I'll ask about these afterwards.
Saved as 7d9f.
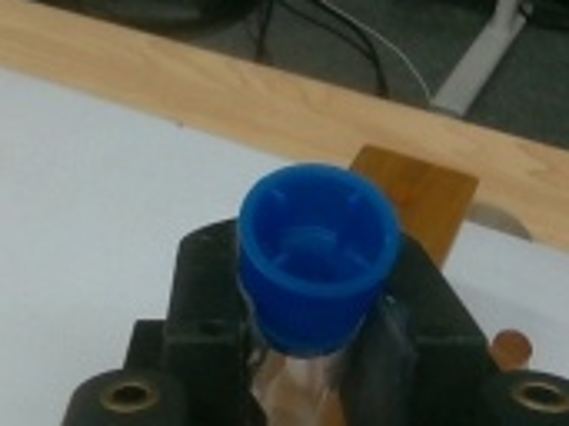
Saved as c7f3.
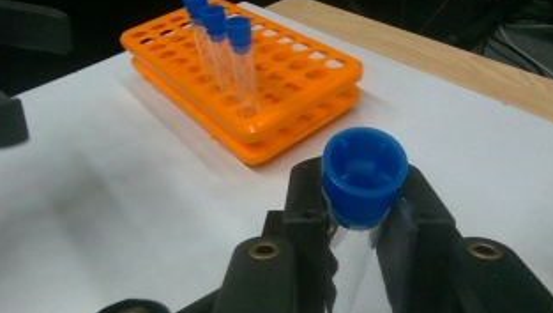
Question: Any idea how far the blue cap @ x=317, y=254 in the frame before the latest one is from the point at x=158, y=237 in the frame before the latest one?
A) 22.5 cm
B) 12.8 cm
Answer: A

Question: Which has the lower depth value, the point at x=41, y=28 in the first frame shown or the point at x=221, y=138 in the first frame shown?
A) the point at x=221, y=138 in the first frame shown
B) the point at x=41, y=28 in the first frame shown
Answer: A

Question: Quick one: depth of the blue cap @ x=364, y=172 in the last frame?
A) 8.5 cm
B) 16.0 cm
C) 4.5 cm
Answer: A

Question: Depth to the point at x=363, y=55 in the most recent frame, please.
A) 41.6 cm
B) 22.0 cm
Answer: A

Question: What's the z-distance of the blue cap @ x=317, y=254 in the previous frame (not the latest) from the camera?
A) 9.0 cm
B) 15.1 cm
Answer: A

